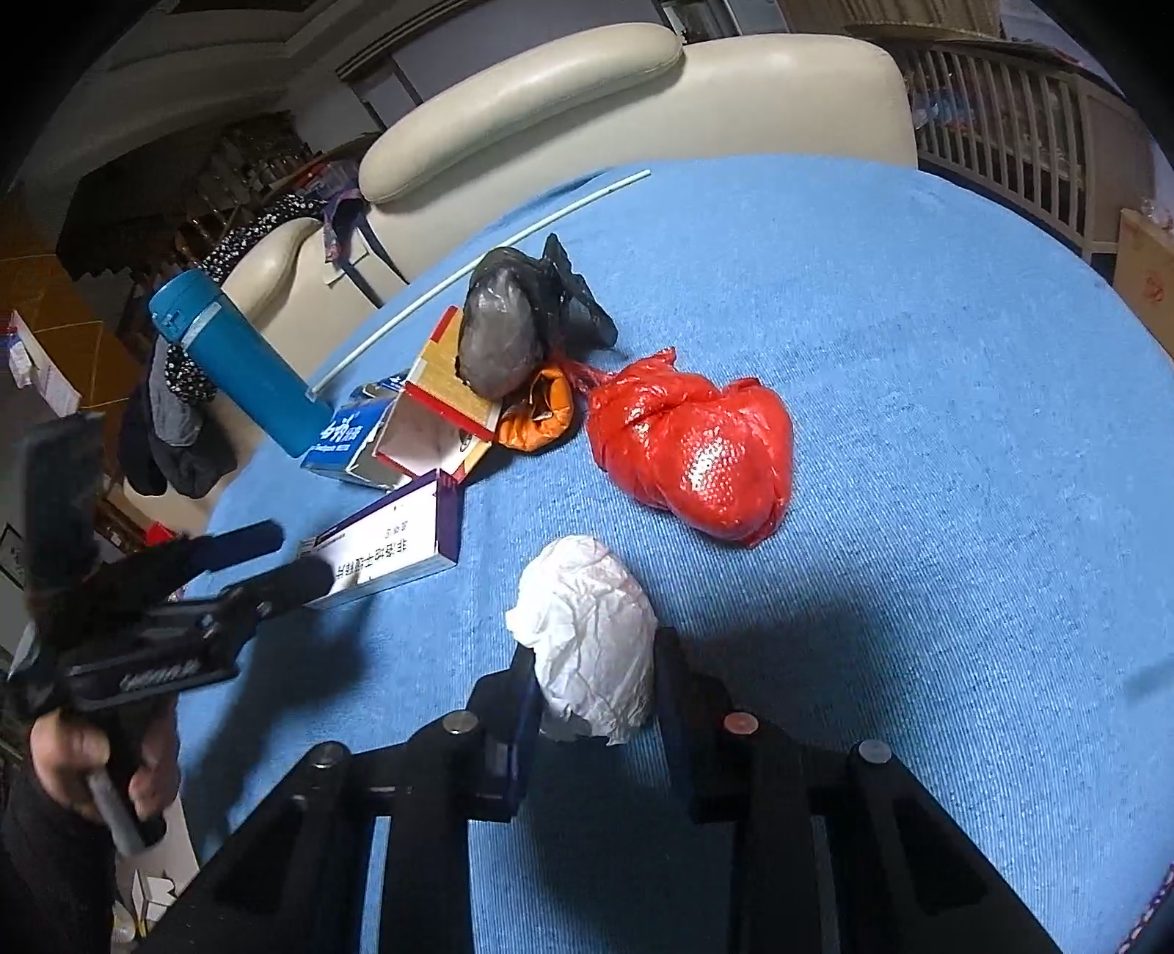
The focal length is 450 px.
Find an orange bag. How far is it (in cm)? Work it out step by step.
Position in the image: (540, 412)
Opposite edges: (515, 450), (570, 382)
Apparent span = √((570 − 515)² + (450 − 382)²) = 87 px
Physical span ≈ 3.9 cm
Distance = focal length × physical span ÷ apparent span = 450 × 3.9 ÷ 87 = 20.2 cm
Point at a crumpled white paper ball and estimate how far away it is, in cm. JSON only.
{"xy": [591, 632], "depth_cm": 9.8}
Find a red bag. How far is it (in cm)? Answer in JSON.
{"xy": [698, 456], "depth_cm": 11.6}
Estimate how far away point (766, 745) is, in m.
0.067
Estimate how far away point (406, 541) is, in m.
0.183
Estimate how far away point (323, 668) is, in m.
0.188
